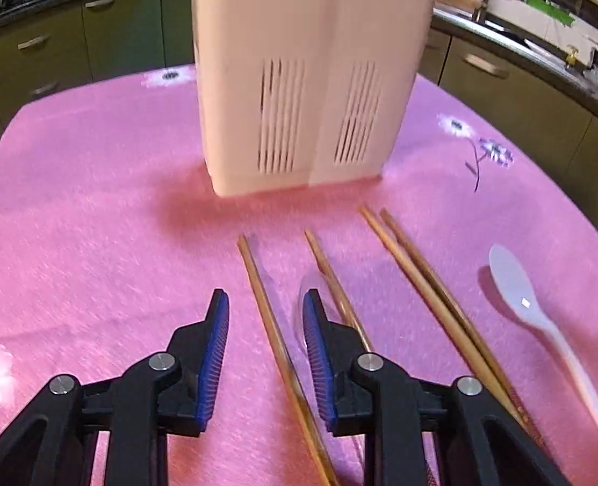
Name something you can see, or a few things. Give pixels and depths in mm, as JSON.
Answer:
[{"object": "white plastic spoon", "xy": [537, 323], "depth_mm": 172}, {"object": "pink tablecloth", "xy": [79, 254], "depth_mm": 171}, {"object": "white slotted utensil holder", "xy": [310, 82], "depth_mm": 167}]

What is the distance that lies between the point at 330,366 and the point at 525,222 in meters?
0.260

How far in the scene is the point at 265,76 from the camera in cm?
15.6

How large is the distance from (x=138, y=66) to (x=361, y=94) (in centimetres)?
155.5

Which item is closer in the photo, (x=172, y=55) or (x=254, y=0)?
(x=254, y=0)

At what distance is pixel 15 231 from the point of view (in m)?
0.171

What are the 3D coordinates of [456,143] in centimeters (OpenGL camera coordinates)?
(17.1, 10.2, -31.4)

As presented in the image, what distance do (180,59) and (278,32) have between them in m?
1.499

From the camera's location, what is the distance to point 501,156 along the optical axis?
0.315m

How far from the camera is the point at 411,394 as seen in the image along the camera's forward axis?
0.069m

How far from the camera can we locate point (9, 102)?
0.851 metres

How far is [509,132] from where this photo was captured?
2.229ft

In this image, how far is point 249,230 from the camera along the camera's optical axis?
0.662 feet

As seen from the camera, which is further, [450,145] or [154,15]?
[154,15]

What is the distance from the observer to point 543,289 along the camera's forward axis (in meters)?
0.199

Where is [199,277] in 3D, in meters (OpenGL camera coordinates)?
(-0.054, -0.019, -0.175)

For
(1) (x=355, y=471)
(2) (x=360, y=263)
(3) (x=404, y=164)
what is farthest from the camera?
(3) (x=404, y=164)

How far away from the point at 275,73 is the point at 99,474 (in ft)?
0.704
